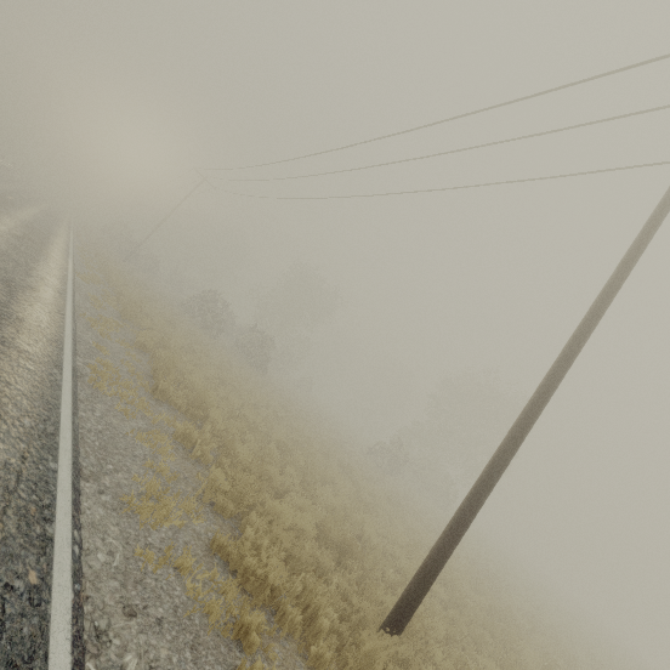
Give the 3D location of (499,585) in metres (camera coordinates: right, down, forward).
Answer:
(7.13, 10.80, 17.35)

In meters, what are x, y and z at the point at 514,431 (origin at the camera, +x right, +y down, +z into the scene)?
(2.93, 1.56, 6.43)

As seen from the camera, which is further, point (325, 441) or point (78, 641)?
point (325, 441)

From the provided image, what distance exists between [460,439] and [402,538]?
29.7m

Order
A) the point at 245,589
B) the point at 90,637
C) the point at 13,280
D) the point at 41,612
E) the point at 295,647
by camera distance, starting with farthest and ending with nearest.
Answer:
the point at 13,280 > the point at 245,589 > the point at 295,647 > the point at 90,637 > the point at 41,612

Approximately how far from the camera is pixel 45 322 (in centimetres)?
826

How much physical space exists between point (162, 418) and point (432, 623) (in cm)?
665

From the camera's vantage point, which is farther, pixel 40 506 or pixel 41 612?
pixel 40 506

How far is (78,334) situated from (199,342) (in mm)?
12721

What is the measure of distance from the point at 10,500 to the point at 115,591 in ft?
4.18

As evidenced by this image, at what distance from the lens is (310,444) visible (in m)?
16.1

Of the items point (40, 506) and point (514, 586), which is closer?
point (40, 506)

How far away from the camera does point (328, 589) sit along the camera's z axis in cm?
641

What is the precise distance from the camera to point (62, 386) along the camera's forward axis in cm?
630

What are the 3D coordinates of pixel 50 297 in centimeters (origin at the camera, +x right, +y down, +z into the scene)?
(-739, -98, 1010)

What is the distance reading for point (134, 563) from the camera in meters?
4.28

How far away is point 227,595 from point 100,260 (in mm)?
26752

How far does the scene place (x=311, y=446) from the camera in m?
15.7

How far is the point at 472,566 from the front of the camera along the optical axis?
1778 cm

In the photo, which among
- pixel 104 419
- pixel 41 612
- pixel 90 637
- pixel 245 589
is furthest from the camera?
pixel 104 419

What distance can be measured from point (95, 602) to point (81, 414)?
3505 millimetres
